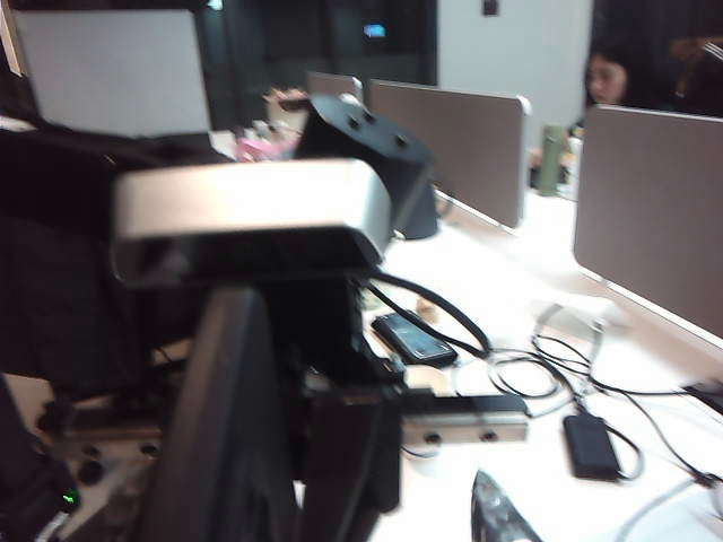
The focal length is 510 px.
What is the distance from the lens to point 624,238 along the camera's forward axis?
96.4cm

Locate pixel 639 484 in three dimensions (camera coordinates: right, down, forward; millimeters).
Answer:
(305, 242, 579)

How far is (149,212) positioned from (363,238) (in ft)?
0.183

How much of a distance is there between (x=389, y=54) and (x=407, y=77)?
213 millimetres

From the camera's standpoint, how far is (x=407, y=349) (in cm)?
81.9

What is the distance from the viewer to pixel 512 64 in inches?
140.62

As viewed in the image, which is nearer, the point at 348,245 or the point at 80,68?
the point at 348,245

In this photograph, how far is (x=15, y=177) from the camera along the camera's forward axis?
10.66 inches

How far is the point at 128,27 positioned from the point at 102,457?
11.422ft

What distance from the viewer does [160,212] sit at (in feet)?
0.438

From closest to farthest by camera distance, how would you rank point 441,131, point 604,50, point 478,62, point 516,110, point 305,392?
point 305,392
point 516,110
point 441,131
point 604,50
point 478,62

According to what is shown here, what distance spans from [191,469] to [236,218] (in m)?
0.073

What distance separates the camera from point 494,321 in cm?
94.8

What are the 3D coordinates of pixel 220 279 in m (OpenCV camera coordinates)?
(-0.045, 0.003, 0.156)

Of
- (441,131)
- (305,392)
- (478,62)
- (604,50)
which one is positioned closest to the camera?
(305,392)

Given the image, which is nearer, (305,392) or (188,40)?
(305,392)

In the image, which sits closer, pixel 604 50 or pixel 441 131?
pixel 441 131

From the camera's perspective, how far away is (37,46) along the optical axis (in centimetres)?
292.8

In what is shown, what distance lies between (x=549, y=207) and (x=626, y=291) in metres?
0.626

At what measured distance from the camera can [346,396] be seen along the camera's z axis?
0.177 meters

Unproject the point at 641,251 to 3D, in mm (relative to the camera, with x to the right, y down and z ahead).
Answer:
(493, -33, 931)

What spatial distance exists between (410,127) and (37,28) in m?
2.476

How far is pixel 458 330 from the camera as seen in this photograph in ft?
3.012
